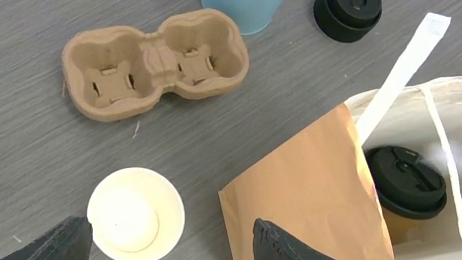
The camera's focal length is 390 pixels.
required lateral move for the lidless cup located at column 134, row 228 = Left.
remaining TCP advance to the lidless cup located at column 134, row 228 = 15.1 cm.
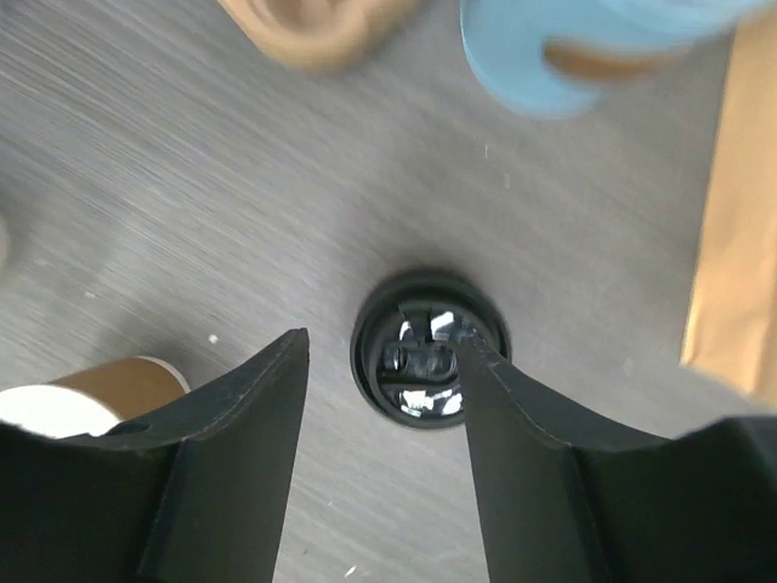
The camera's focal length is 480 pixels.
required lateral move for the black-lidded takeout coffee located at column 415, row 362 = Right.
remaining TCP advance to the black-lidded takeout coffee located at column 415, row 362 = 4.3 cm.
